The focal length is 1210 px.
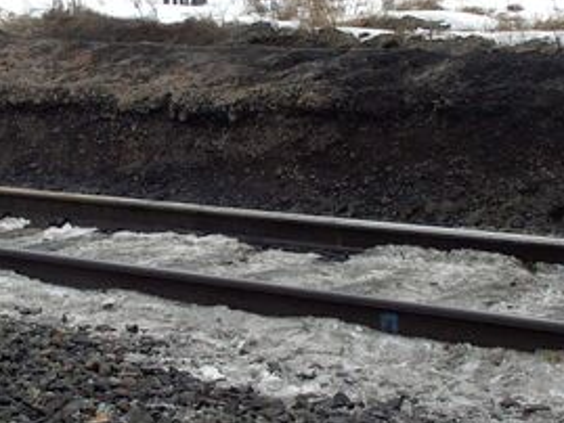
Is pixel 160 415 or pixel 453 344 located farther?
pixel 453 344

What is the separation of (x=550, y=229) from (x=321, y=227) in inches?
77.5

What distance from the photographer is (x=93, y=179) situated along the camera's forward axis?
1190 centimetres

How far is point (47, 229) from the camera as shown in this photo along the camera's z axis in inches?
352

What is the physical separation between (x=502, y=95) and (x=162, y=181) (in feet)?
10.7

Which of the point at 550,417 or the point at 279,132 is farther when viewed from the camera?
the point at 279,132

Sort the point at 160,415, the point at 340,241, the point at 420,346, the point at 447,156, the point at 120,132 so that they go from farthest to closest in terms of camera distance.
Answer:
the point at 120,132 → the point at 447,156 → the point at 340,241 → the point at 420,346 → the point at 160,415

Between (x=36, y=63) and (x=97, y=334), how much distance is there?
351 inches

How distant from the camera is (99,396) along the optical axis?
16.8 feet

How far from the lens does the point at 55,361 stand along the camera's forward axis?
560cm

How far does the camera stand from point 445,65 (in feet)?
37.1

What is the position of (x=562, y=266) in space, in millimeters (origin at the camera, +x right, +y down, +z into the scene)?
(1683, 333, 7367)

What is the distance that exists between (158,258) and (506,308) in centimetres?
247

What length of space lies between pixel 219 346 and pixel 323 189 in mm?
4826

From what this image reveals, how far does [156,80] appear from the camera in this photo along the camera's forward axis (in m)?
12.8

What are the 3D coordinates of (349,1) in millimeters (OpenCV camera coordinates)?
(1109, -3509, 20143)

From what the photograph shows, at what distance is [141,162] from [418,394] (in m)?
7.03

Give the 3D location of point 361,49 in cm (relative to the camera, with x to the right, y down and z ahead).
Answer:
(86, -177, 1321)

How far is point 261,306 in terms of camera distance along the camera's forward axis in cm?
651

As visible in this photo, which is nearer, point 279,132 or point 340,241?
point 340,241

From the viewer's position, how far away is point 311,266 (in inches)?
301

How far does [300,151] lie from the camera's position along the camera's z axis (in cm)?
1111

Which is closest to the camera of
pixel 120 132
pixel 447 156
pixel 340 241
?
pixel 340 241
